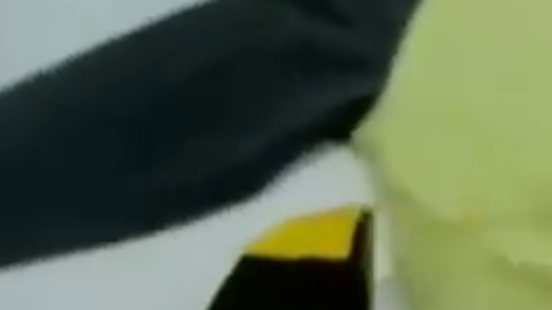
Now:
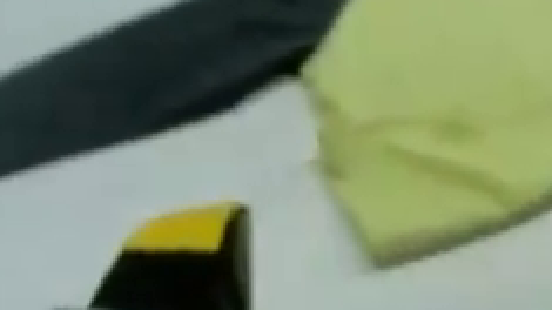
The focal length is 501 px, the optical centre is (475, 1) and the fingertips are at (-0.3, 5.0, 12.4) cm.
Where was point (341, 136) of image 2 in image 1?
[422, 240]
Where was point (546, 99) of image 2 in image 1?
out of view
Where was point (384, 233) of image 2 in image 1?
out of view
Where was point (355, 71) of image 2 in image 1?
[434, 126]
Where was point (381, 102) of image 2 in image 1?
[473, 175]
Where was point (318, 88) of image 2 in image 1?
[383, 159]
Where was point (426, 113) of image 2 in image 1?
[531, 192]
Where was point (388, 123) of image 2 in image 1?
[485, 217]
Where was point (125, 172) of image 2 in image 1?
[119, 277]
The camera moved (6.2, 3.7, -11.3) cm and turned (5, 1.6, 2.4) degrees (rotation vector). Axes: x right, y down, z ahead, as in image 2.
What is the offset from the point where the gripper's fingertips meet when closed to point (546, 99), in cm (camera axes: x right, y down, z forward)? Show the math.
Same point in image 1: out of view, so can't triangulate
Depth ≈ 37.3 cm
Right of the camera ≈ 5.4 cm
Down from the camera ≈ 7.5 cm
Offset = (right, down, depth) - fingertips = (5.4, 7.5, 37.3) - (-0.3, 5.0, 12.4) = (5.7, 2.5, 24.9) cm
Between the fingers? no
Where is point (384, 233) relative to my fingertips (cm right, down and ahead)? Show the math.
Same point in image 1: out of view, so can't triangulate
Depth ≈ 25.9 cm
Right of the camera ≈ -5.2 cm
Down from the camera ≈ 13.2 cm
Offset = (right, down, depth) - fingertips = (-5.2, 13.2, 25.9) - (-0.3, 5.0, 12.4) = (-4.9, 8.2, 13.5) cm
Between the fingers? no
